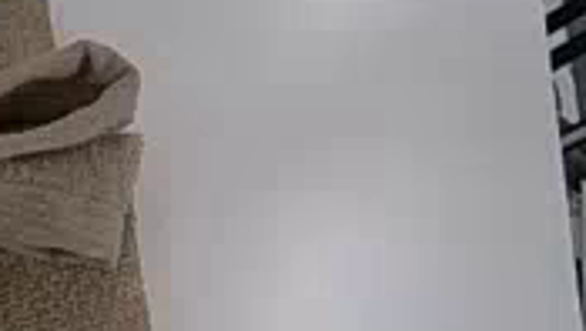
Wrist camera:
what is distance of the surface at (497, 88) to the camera Somewhere near 59.1 centimetres.
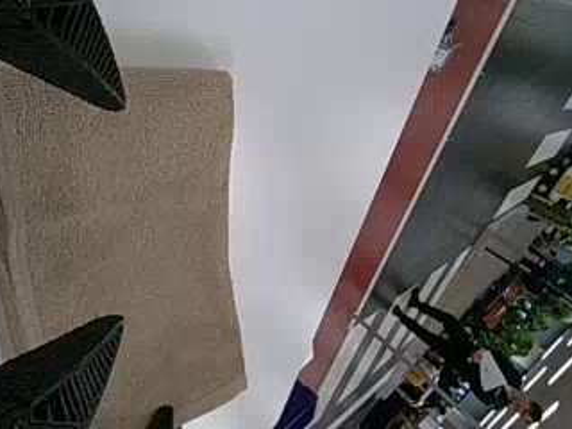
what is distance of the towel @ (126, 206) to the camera Somewhere near 28.8 centimetres.
